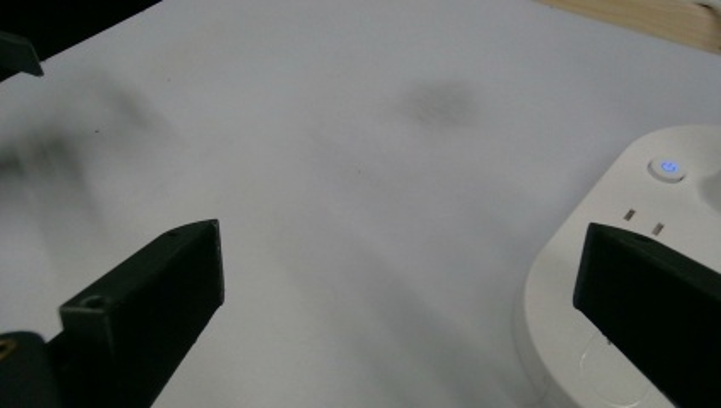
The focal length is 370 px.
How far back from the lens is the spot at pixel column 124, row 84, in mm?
around 379mm
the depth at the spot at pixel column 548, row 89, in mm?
around 272mm
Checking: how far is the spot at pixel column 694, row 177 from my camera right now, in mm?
around 182mm
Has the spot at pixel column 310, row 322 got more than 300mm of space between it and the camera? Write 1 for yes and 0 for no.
0
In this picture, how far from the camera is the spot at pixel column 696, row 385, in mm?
around 63mm
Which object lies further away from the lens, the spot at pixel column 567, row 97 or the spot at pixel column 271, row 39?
the spot at pixel column 271, row 39
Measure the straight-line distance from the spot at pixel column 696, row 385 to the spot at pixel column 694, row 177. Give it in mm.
around 167mm
